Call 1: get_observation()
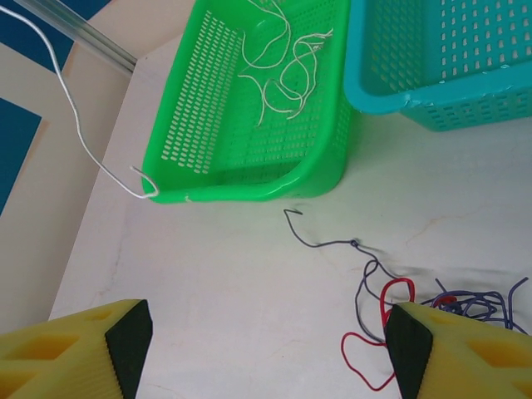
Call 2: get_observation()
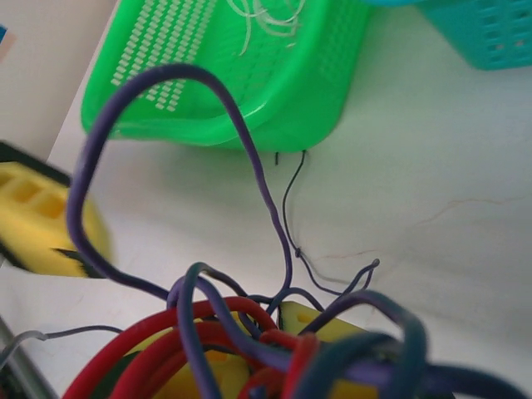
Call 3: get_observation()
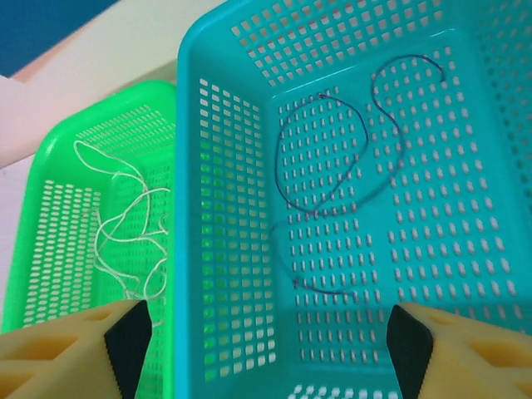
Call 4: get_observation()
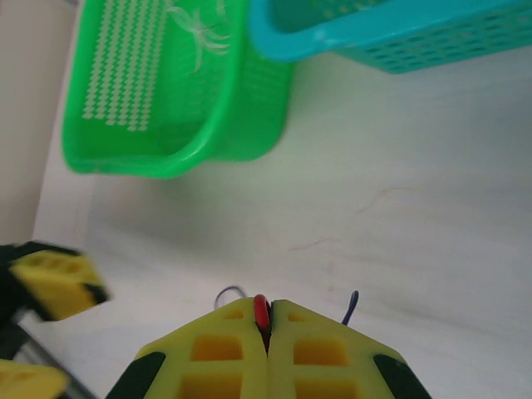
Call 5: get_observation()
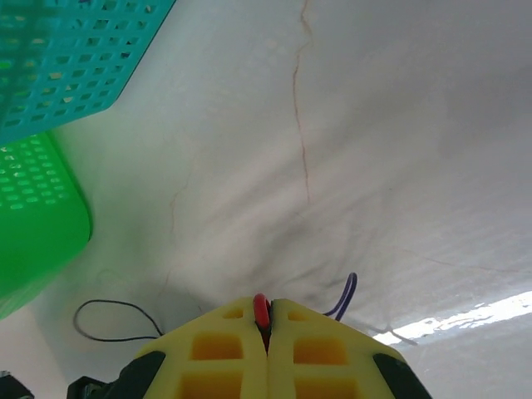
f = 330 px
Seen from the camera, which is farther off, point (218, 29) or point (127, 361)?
That would be point (127, 361).
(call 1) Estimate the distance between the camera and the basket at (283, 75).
I'd estimate 444mm.
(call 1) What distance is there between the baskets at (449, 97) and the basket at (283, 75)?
About 287mm.
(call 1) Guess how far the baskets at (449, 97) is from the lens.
I'd estimate 192mm.
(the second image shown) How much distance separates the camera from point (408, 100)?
The camera is 218mm from point (408, 100).
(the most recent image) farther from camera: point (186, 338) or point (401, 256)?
Point (401, 256) is deeper.
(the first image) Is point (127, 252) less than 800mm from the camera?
Yes
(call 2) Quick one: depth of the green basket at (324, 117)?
Its depth is about 225mm.
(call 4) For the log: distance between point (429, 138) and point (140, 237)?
It comes to 332mm.
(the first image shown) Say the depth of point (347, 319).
Its depth is about 289mm.
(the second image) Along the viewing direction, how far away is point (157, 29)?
345mm, roughly.
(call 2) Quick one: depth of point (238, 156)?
Depth: 300mm.
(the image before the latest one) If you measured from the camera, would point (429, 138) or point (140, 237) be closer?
The closer one is point (429, 138).
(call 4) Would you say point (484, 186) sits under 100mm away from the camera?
No
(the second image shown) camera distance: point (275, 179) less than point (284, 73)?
No
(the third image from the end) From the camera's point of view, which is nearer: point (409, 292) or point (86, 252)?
Point (409, 292) is closer.
